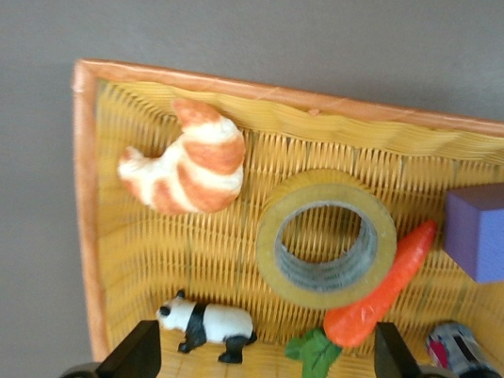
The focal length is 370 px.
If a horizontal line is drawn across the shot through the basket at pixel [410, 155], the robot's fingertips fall below it.
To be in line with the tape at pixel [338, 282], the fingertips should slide 5.1 centimetres right.
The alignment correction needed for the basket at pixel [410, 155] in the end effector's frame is 11.3 centimetres right and 9.2 centimetres up.
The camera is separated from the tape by 31.3 centimetres.
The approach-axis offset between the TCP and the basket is 15.9 centimetres.
